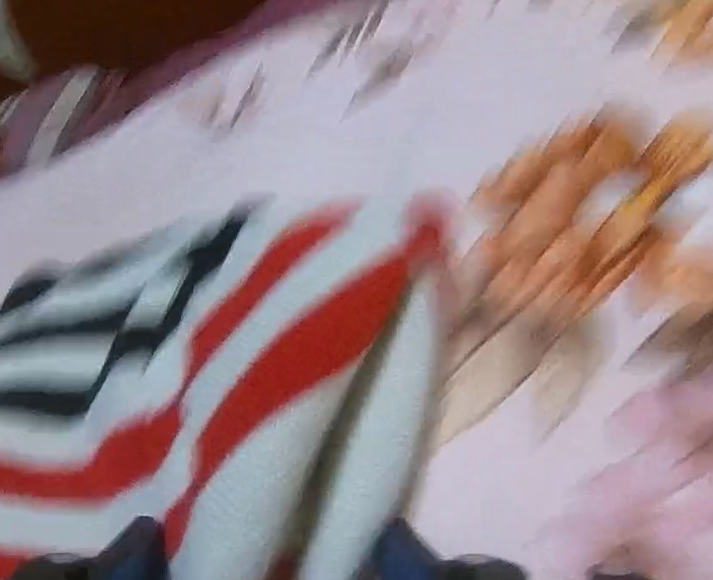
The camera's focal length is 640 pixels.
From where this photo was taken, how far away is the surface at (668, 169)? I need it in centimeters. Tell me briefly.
The distance between the lens and the surface at (668, 169) is 19 cm.

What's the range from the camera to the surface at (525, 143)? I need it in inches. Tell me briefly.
The camera sees the surface at (525, 143) at a depth of 9 in.

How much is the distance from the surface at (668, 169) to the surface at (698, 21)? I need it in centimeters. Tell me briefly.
Taking depth into account, the surface at (668, 169) and the surface at (698, 21) are 10 cm apart.

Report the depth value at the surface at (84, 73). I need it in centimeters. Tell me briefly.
The surface at (84, 73) sits 146 cm from the camera.

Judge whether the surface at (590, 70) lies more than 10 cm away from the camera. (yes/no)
yes

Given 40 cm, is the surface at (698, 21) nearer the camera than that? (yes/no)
yes

